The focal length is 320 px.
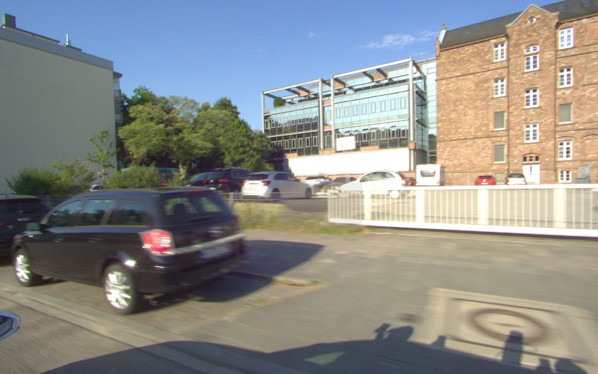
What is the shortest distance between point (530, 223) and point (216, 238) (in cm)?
818

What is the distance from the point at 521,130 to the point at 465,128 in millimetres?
5767

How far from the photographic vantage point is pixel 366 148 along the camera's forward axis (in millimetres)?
46334

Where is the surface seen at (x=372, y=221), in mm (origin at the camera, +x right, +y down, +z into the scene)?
(2045, 934, 8716)

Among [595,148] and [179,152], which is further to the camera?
[595,148]

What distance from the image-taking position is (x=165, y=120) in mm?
13766

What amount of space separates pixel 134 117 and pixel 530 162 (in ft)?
131

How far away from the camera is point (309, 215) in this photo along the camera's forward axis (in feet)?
35.0

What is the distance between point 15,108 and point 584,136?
5733 cm

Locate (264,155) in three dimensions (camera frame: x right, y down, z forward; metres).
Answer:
(-5.41, -4.75, 49.29)

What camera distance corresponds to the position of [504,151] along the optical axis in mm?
37544

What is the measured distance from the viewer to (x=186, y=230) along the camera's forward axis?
3.75 meters

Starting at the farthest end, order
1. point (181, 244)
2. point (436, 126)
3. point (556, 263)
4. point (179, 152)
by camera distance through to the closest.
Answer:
point (436, 126) → point (179, 152) → point (556, 263) → point (181, 244)

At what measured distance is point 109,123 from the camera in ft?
123

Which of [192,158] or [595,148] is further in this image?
[595,148]

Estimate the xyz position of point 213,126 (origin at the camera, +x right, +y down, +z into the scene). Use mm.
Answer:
(-3512, -2403, 13053)

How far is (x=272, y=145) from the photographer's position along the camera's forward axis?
55.7m

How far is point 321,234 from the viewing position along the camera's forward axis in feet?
27.2

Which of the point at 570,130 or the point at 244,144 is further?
the point at 244,144

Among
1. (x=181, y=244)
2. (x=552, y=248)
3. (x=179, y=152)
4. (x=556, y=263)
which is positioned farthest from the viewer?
(x=179, y=152)

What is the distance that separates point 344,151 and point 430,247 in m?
4.88

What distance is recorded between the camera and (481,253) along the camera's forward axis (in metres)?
5.78

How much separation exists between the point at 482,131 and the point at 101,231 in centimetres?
4304
